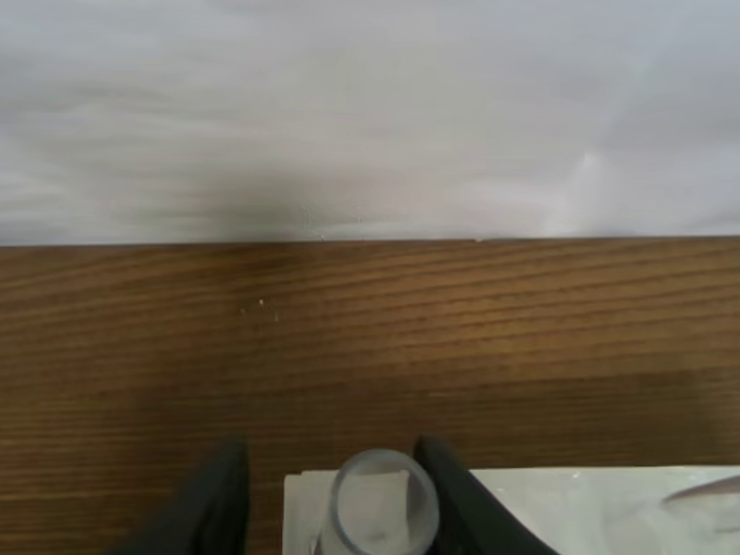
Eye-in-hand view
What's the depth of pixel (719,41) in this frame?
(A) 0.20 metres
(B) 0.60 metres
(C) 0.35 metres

(A) 0.20 metres

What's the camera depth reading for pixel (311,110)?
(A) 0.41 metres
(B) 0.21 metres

(B) 0.21 metres

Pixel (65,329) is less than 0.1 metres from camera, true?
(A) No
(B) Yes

(A) No

